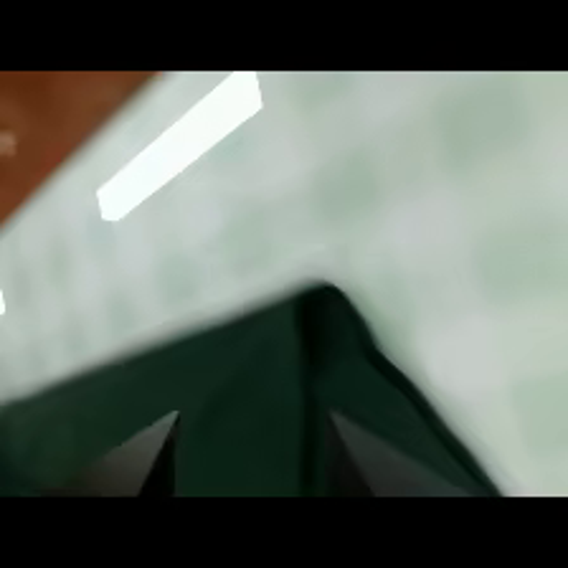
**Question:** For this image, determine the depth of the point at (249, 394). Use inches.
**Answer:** Roughly 15.7 in.

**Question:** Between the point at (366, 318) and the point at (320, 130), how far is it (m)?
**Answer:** Roughly 0.114 m.

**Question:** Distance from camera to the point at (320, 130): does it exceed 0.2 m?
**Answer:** Yes.

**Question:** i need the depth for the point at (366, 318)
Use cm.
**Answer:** Roughly 33.6 cm.

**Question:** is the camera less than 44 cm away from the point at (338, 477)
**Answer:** Yes.

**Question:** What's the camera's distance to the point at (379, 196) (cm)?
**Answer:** Roughly 32.3 cm.

